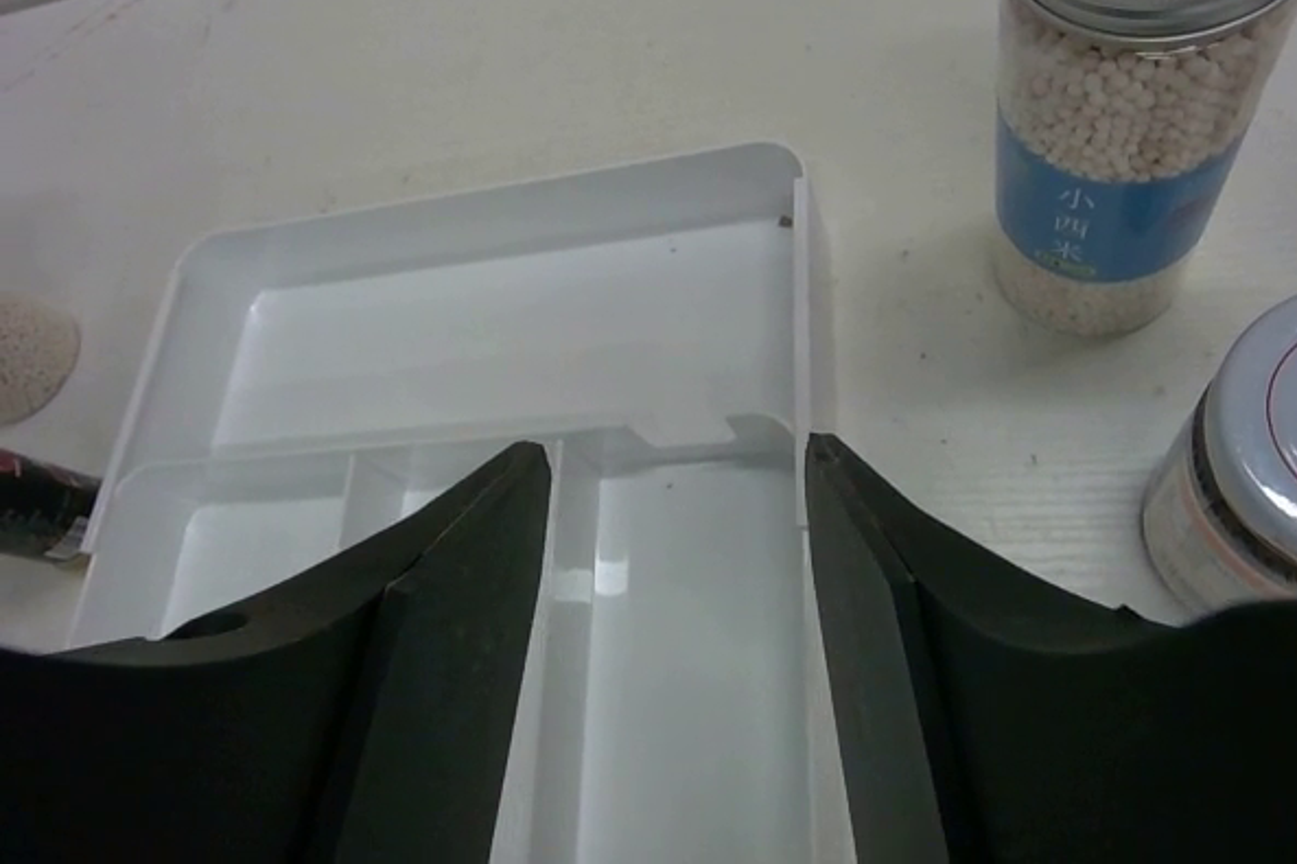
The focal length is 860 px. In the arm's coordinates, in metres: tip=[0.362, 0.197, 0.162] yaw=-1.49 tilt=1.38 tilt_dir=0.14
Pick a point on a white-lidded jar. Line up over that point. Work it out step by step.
White-lidded jar: at (1271, 501)
Where the gripper would land: (825, 613)
Gap right in the picture ≈ 0.102 m
Gap up in the picture ≈ -0.004 m
Picture right, in the arm's axes = (cos(yaw), sin(yaw)) = (cos(-1.49), sin(-1.49)) = (0.081, -0.997)
Picture up, in the arm's axes = (-sin(yaw), cos(yaw)) = (0.997, 0.081)
Move = gap right * picture right + gap up * picture up = 0.102 * (0.081, -0.997) + (-0.004) * (0.997, 0.081) = (0.004, -0.102) m
Goal = tip + move = (0.362, 0.197) + (0.004, -0.102) = (0.366, 0.095) m
Length of the move = sqrt(0.004^2 + (-0.102)^2) = 0.102 m
Lined up before the move (within 0.02 m)? 0.102 >= 0.02, so no
